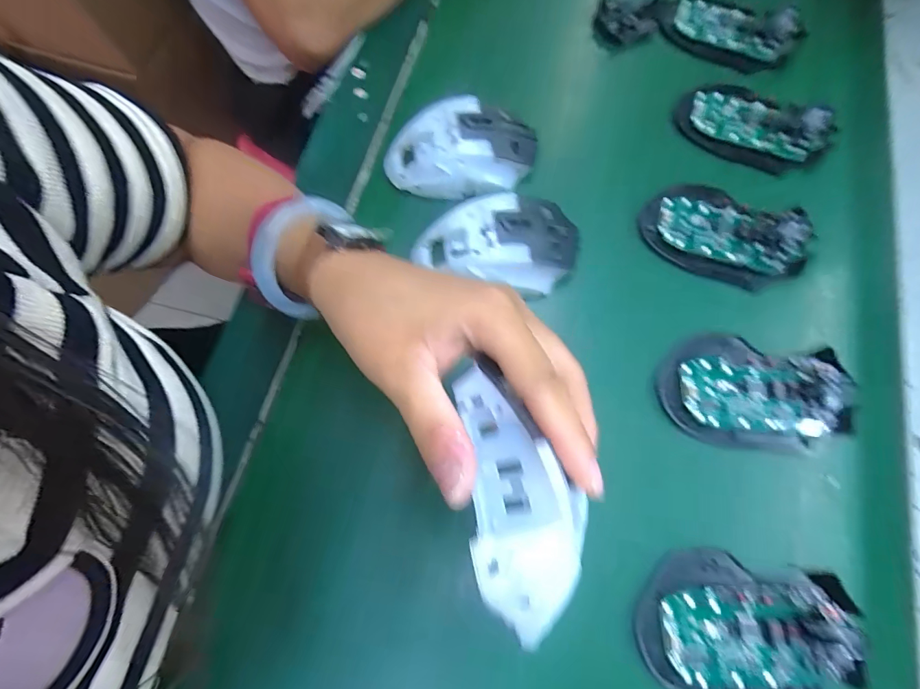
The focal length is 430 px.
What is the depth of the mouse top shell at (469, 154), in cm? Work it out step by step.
Opposite edges: (387, 150), (537, 149)
Physical size: about 11.5 cm
Apparent size = sqrt((537 - 387)^2 + (150 - 149)^2) = 150 px
Distance = focal length * physical size / apparent size = 430 * 11.5 / 150 = 33.0 cm
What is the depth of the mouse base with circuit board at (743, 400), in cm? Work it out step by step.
Opposite edges: (655, 382), (854, 405)
Physical size: about 12.9 cm
Apparent size = sqrt((854 - 655)^2 + (405 - 382)^2) = 200 px
Distance = focal length * physical size / apparent size = 430 * 12.9 / 200 = 27.7 cm
